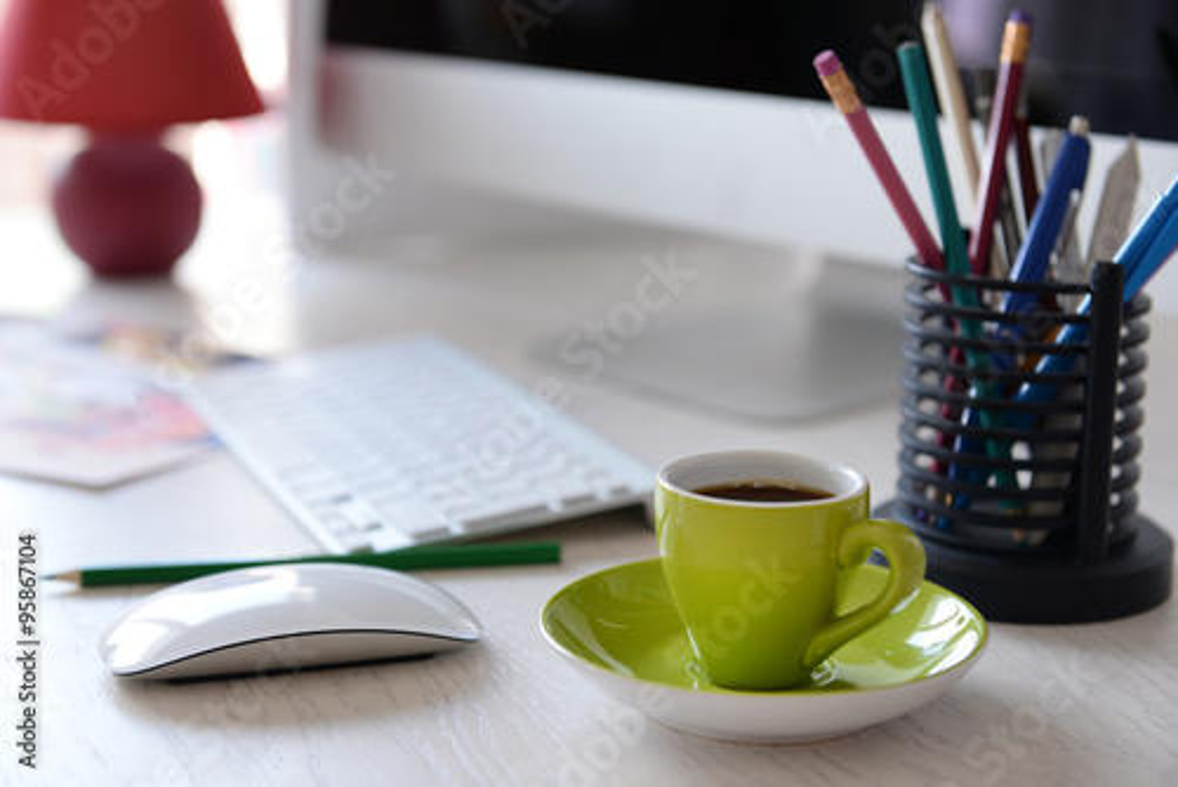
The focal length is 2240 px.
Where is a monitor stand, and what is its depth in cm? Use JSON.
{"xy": [769, 345], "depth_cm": 102.6}
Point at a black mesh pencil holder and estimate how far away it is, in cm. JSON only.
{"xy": [1030, 448], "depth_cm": 71.6}
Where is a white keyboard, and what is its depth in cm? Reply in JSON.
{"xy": [411, 446], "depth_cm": 84.9}
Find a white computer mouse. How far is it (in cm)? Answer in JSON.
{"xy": [283, 620], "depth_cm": 65.9}
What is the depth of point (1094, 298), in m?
0.687
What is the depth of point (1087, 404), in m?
0.699
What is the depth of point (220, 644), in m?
0.653
